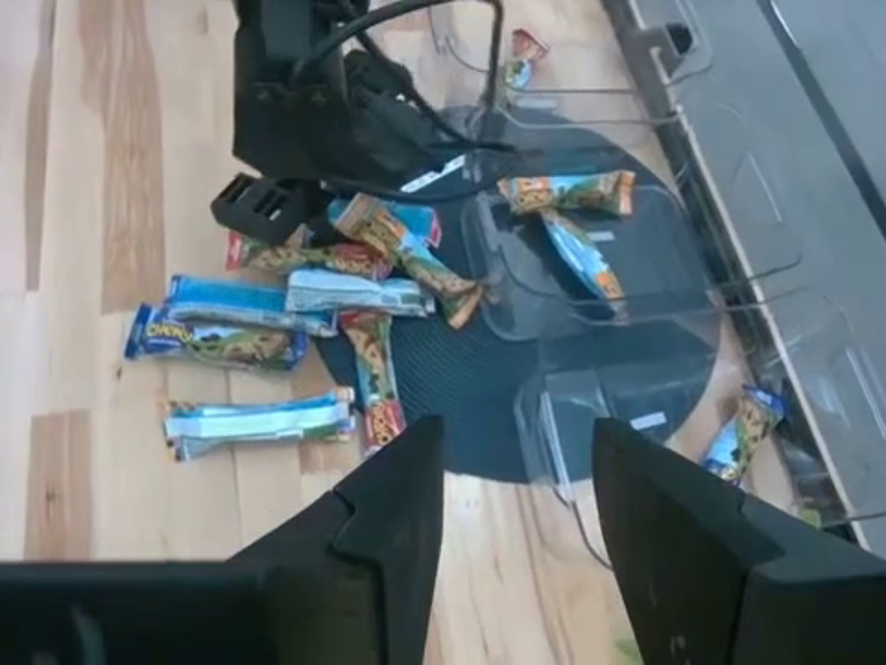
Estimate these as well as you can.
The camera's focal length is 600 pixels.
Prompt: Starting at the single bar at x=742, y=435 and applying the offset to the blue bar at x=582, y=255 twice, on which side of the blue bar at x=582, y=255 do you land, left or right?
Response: Left

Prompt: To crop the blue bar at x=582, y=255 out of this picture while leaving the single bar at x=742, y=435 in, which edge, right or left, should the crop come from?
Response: Left

